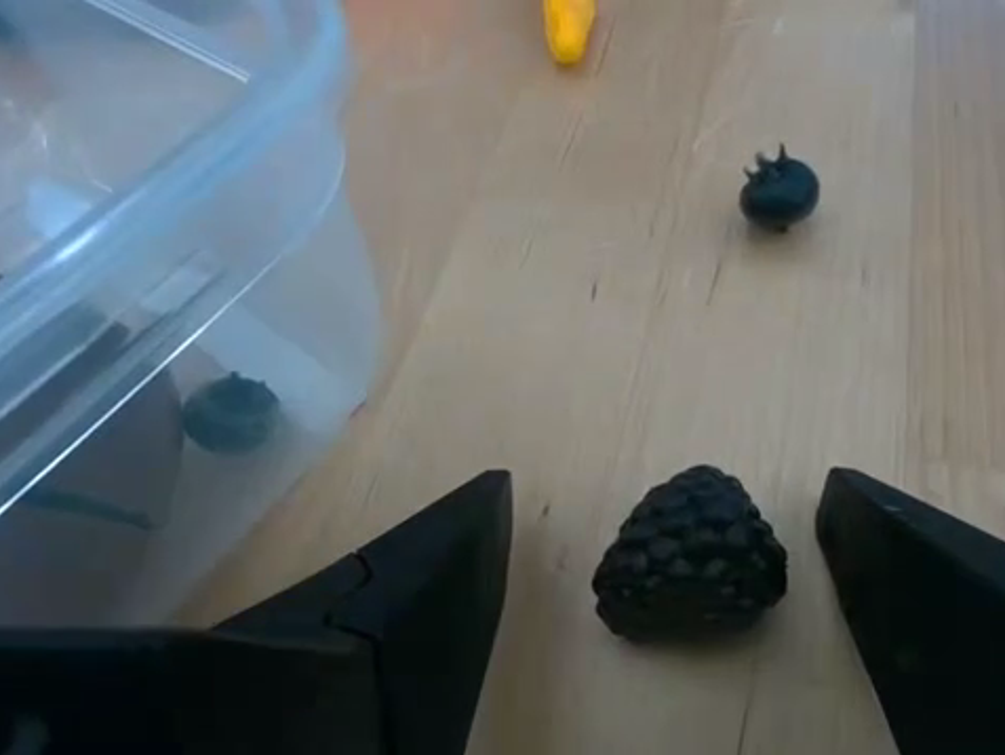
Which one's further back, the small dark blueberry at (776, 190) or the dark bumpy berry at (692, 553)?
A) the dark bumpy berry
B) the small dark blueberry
B) the small dark blueberry
